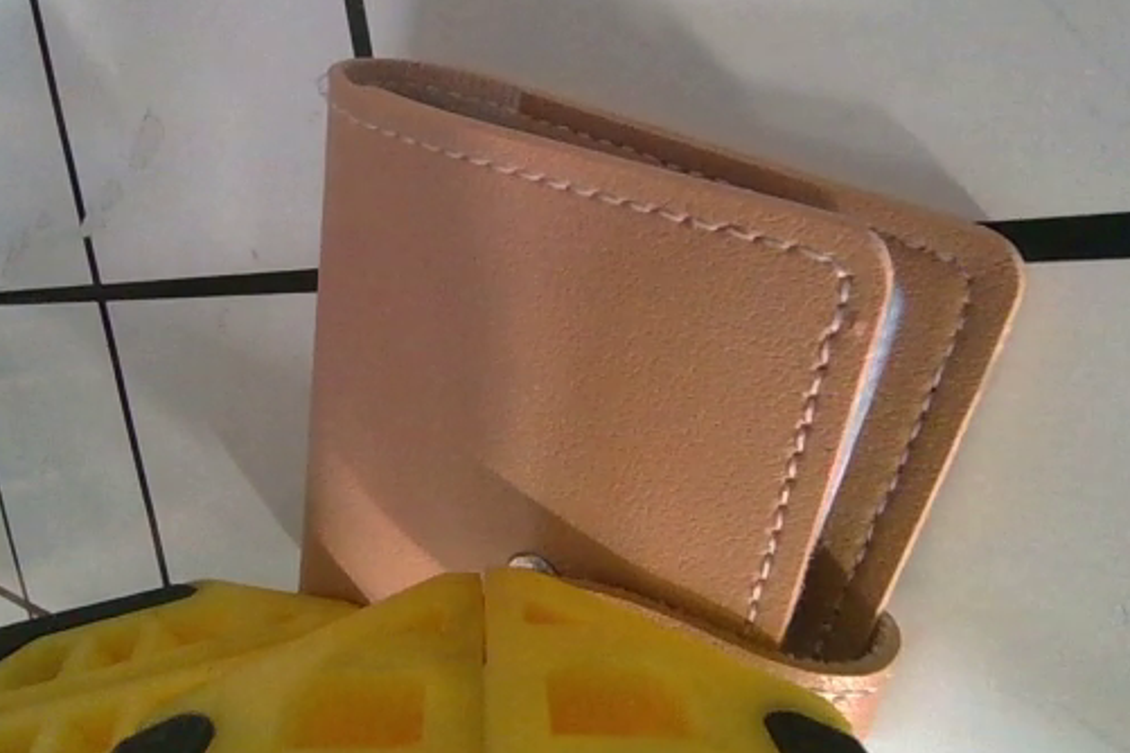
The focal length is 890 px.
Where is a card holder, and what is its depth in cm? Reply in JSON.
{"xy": [630, 352], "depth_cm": 8.7}
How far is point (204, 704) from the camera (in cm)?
6.6
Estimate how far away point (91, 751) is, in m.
0.112
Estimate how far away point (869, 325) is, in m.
0.072
